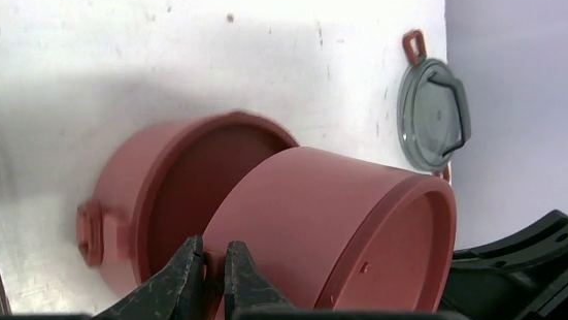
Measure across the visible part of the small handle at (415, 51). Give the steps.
Physical size ≈ 3.9 cm
Edge pixels: (411, 31), (418, 64)
Apparent size = √((418 - 411)² + (64 - 31)²) = 34 px
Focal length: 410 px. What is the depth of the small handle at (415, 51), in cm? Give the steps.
Distance = focal length × physical size / apparent size = 410 × 3.9 / 34 = 47.0 cm
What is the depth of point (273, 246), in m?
0.139
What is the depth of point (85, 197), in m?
0.258
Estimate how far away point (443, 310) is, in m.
0.251
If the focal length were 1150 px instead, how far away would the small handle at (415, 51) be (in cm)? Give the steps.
Distance = focal length × physical size / apparent size = 1150 × 3.9 / 34 = 131.9 cm
